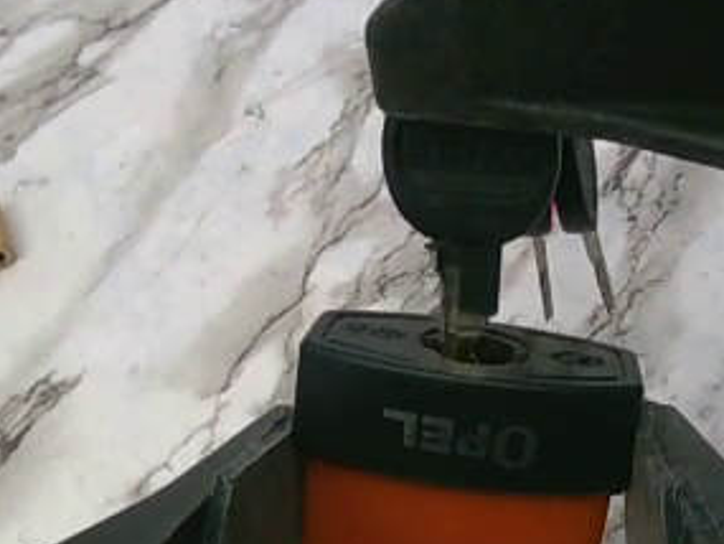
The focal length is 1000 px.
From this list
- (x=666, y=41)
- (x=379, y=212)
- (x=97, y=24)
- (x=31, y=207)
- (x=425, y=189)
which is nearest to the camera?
(x=666, y=41)

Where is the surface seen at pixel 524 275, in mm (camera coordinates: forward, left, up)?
(275, -45, -1)

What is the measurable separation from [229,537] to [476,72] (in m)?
0.055

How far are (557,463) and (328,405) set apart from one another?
0.100 feet

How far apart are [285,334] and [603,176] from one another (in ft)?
0.335

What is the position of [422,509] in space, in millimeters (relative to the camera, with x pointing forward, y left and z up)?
(131, -8, -31)

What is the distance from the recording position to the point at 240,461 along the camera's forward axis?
11.8 cm

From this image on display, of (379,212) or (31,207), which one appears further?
(31,207)

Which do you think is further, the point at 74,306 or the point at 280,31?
the point at 280,31

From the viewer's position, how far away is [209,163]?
334 mm

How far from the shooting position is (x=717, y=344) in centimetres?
24.6

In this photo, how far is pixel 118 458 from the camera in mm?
283

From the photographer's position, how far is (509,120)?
0.366 ft

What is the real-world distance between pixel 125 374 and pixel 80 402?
0.015 meters

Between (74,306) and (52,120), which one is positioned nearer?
(74,306)

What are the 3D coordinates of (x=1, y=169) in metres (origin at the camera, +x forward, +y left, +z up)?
(0.362, 0.121, 0.035)

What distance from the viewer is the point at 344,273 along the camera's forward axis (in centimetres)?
29.4

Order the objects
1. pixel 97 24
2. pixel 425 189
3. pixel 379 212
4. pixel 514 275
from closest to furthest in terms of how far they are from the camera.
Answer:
1. pixel 425 189
2. pixel 514 275
3. pixel 379 212
4. pixel 97 24

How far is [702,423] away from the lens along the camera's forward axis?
0.236 m

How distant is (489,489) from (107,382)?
193 millimetres

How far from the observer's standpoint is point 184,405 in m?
0.286

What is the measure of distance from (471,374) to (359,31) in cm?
24.3

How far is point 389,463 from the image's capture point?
0.424 ft
